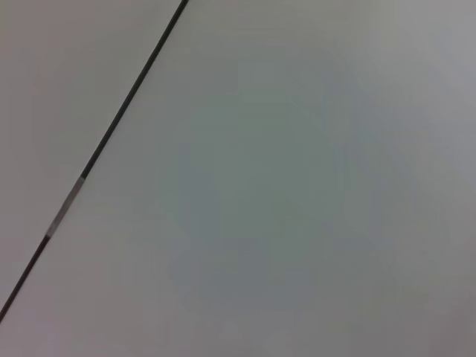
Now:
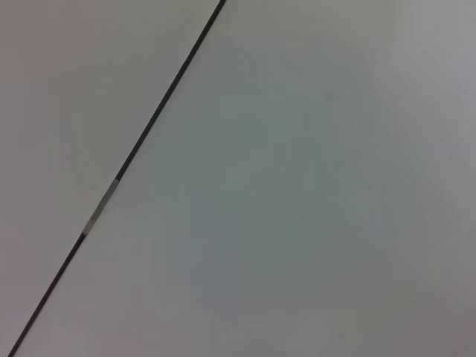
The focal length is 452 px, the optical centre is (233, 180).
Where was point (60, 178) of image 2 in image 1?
[21, 177]
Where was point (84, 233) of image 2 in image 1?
[48, 235]
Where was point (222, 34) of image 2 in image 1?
[190, 26]
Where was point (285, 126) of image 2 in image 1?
[258, 120]
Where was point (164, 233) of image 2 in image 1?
[134, 233]
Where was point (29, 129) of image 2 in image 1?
out of view
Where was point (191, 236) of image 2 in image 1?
[162, 235]
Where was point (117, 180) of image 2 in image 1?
[83, 178]
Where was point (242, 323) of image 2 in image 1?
[216, 323]
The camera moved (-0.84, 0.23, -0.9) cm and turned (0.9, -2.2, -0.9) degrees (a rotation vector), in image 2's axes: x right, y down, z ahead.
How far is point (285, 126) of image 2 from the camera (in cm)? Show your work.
Same point in image 1: (258, 120)
Lens distortion: small
Without the rotation = (258, 120) rotated by (-0.9, 2.2, 0.9) degrees = (276, 128)
Disparity in x = 276 - 285 = -9 px, too small to triangulate
Depth ~ 36.1 cm
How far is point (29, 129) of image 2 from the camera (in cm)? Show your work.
Same point in image 1: out of view, so can't triangulate
Depth ~ 31.1 cm
